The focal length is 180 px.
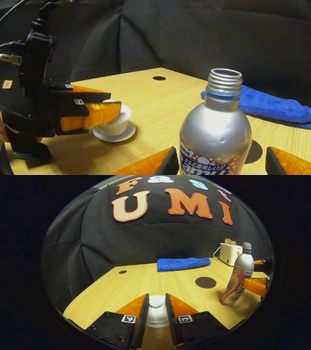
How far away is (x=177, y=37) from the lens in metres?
0.602

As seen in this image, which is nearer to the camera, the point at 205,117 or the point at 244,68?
the point at 205,117

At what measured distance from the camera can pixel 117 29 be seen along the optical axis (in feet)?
2.546

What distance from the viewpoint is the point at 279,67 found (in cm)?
37.5

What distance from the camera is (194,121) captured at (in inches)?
4.71

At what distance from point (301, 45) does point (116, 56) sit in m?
0.761

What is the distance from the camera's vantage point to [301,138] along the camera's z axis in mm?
255

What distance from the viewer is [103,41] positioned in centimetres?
79.7

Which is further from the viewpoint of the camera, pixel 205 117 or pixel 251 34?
pixel 251 34

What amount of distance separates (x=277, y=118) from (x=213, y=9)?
0.407 m

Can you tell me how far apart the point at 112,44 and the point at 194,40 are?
426mm

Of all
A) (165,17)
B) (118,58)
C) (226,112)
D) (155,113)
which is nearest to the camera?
(226,112)

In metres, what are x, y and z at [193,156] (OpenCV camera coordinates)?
(0.025, 0.058, 0.117)

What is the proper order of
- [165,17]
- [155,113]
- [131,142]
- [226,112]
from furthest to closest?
[165,17] > [155,113] > [131,142] > [226,112]

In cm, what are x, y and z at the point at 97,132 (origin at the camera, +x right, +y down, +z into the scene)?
(-11.9, 9.4, 30.8)

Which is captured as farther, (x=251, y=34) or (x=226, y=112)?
(x=251, y=34)

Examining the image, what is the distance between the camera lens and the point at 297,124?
0.290 metres

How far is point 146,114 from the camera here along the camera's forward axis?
0.385 meters

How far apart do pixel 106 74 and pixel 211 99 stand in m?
0.804

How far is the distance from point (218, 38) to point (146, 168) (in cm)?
48.6

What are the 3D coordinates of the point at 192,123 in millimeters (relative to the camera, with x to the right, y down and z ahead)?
(25, 30, 121)

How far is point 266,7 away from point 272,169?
44.3 centimetres

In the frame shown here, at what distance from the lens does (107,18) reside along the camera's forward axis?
29.85 inches
